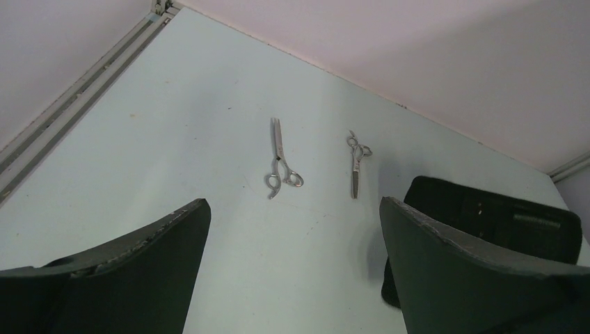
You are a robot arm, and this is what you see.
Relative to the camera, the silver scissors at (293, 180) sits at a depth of 481 mm.
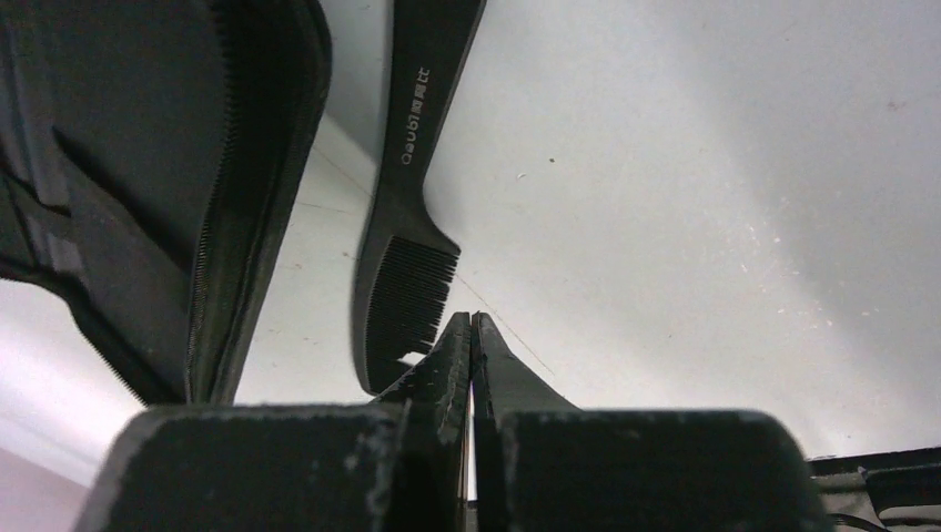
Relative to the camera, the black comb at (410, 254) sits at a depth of 169 mm.
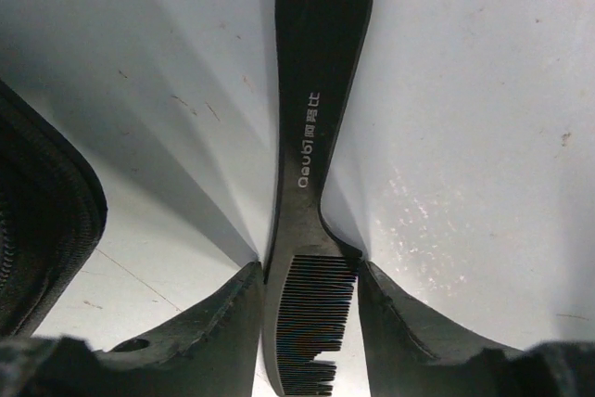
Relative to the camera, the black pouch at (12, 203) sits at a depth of 74 mm.
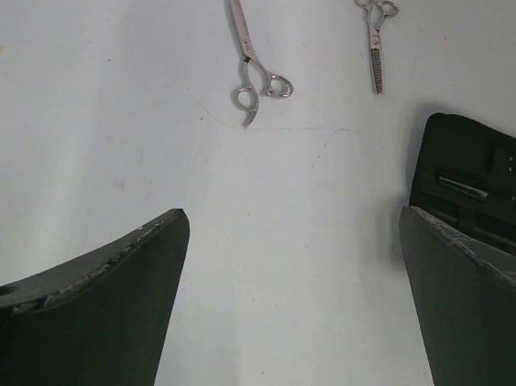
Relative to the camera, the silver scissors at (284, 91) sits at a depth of 406 mm.
